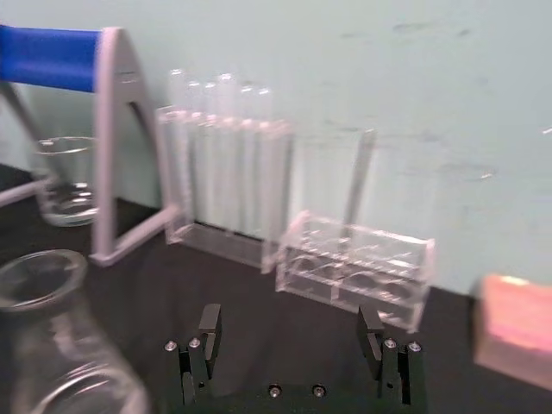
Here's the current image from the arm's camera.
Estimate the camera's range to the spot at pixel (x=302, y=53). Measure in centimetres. 37.3 cm
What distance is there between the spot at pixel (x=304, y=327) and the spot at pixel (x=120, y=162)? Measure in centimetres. 41.4 cm
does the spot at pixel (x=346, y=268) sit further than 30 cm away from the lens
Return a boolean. True
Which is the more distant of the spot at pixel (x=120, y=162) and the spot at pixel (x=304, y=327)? The spot at pixel (x=120, y=162)
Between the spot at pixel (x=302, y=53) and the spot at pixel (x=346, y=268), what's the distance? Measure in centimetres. 25.4 cm
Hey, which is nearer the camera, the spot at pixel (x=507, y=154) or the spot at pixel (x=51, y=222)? The spot at pixel (x=507, y=154)
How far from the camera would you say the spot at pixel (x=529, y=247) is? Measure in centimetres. 35.5 cm
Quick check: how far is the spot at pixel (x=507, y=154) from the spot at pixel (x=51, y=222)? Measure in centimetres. 59.1 cm
